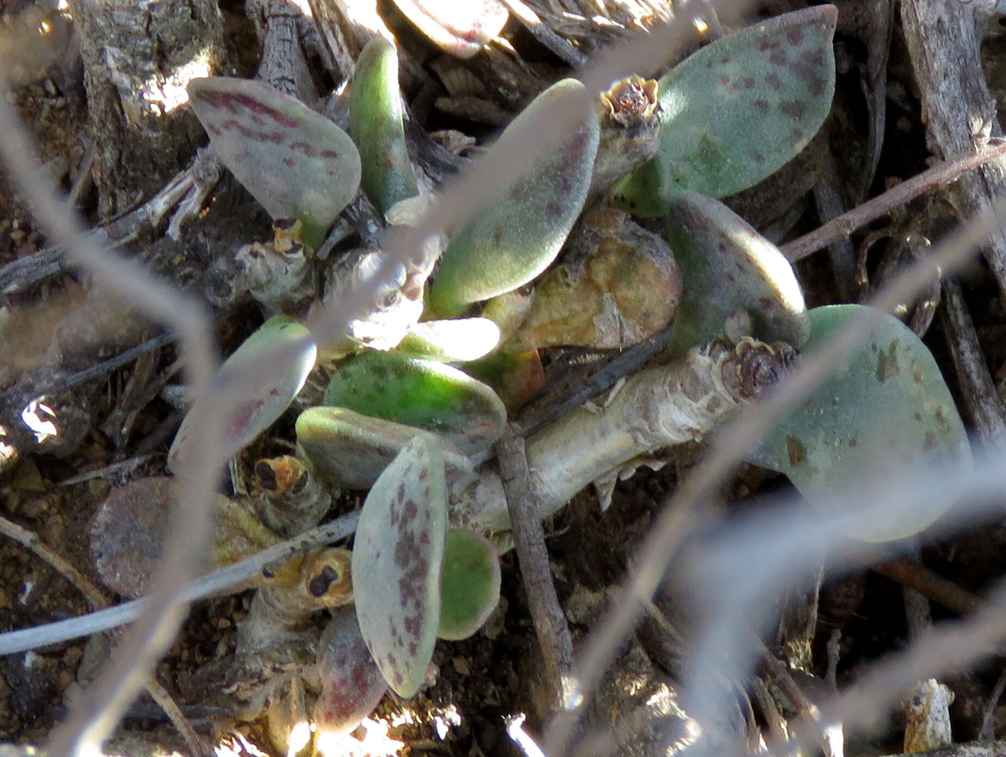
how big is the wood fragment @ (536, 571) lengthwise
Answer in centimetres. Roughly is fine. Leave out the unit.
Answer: 4
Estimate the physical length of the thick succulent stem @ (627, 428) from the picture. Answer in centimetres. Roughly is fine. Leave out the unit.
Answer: 5
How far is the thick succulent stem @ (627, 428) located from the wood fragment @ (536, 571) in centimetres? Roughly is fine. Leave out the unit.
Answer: 2
